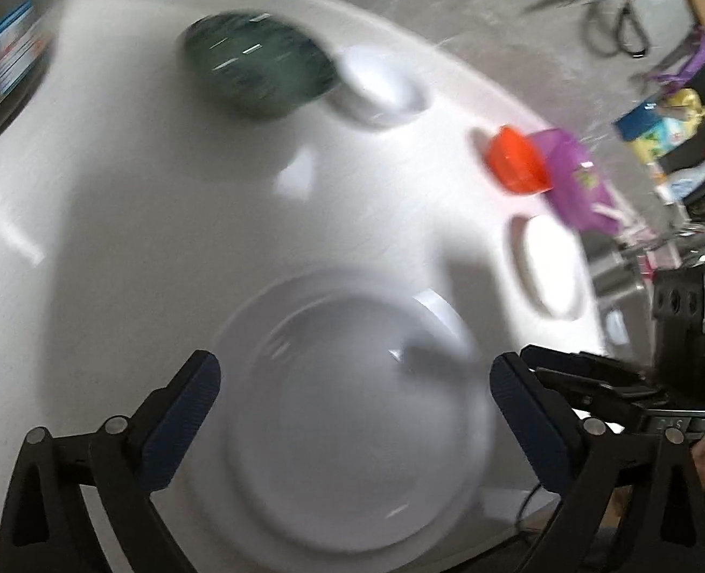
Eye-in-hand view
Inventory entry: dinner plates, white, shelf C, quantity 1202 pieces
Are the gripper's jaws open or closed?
Open

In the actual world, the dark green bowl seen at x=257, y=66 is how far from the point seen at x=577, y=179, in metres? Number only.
0.477

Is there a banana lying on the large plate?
No, there isn't.

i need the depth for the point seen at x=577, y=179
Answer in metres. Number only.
0.419

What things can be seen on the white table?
A large pale plate, a dark green dish, a small white bowl, an orange-red item, a purple item and a white oval item

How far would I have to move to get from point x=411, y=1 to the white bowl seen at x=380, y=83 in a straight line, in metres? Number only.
0.117

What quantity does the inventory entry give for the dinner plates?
1202 pieces

